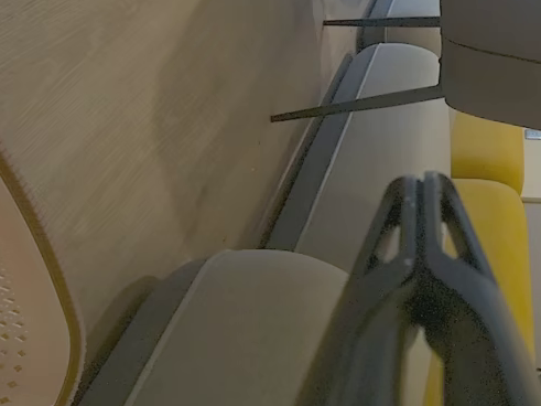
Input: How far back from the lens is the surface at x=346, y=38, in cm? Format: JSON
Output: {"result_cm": 176.9}
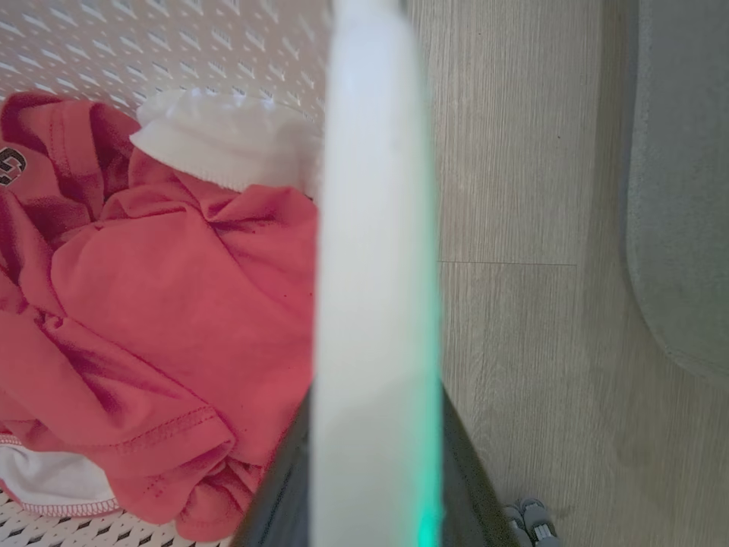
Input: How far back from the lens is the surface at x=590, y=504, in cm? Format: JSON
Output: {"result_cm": 36.6}
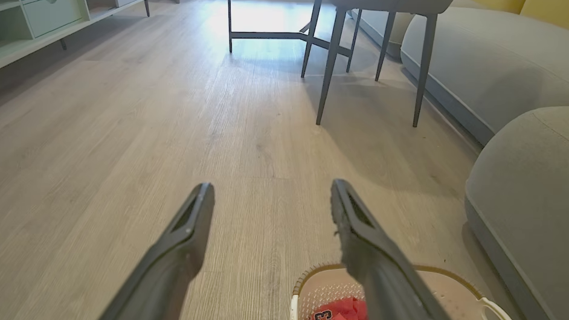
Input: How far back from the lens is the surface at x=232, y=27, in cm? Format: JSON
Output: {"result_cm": 215.7}
